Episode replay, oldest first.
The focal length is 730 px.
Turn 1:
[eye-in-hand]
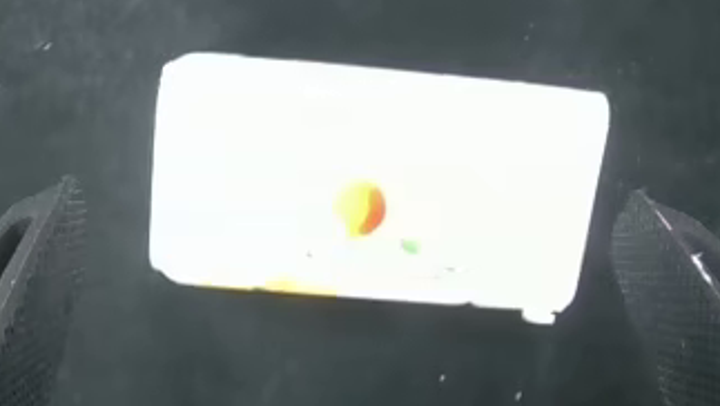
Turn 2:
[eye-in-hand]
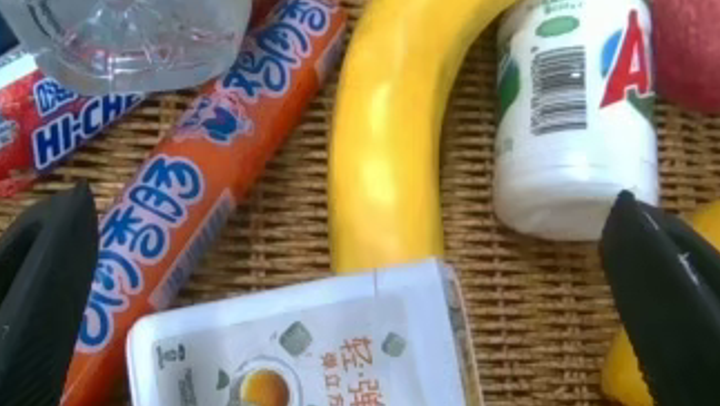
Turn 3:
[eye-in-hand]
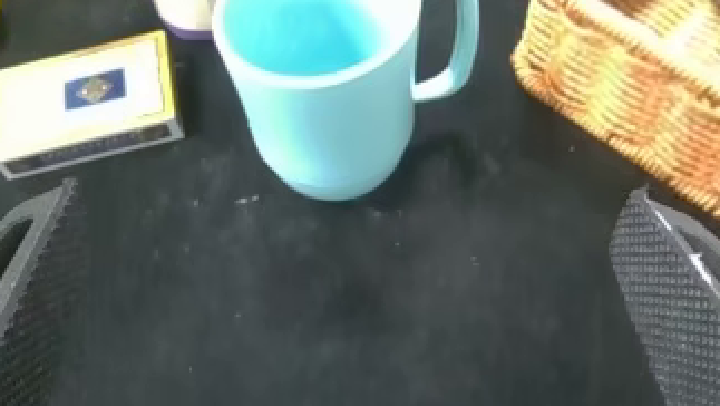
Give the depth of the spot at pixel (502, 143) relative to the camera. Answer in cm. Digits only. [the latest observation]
36.0
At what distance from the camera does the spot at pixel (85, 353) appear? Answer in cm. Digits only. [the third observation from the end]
17.0
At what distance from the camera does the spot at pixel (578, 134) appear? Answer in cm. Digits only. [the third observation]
35.9
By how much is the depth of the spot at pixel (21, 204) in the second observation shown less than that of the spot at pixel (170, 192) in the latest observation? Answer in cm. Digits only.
14.8
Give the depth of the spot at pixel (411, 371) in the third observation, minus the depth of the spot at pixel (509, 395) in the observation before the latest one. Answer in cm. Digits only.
5.9
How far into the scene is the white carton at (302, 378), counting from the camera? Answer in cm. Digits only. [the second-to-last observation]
16.2
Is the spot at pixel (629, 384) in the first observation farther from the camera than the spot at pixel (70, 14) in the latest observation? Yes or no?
no
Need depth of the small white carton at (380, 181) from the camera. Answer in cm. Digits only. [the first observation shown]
12.8
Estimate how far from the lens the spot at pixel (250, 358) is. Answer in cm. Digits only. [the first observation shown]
17.5
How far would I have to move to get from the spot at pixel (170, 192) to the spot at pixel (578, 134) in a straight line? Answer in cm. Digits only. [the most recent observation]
20.0
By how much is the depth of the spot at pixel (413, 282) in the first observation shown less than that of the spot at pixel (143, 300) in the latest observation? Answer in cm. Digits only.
19.5
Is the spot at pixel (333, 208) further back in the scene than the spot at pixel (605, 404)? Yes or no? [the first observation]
no
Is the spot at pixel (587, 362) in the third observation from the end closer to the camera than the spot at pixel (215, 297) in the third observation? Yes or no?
yes
